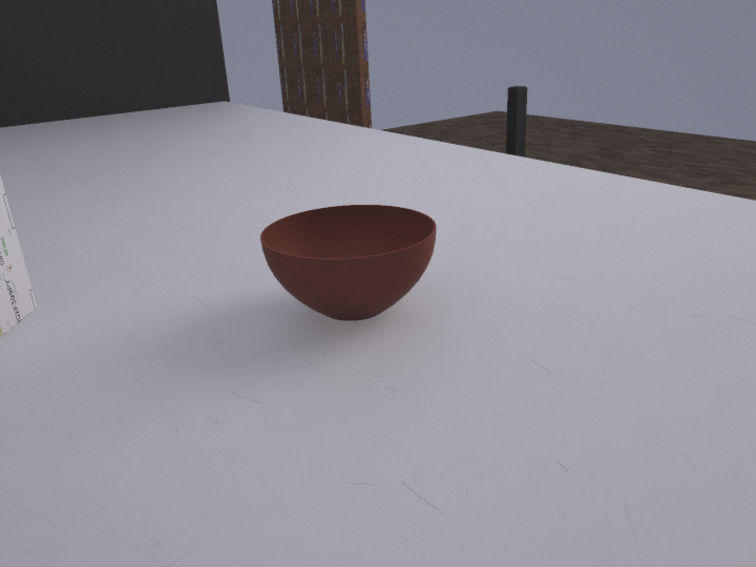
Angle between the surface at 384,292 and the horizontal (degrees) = 60 degrees
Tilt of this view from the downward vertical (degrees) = 67 degrees
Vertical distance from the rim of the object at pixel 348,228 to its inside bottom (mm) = 40 millimeters
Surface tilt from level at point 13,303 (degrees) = 90 degrees
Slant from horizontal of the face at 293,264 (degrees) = 86 degrees
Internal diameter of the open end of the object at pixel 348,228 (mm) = 93 millimeters
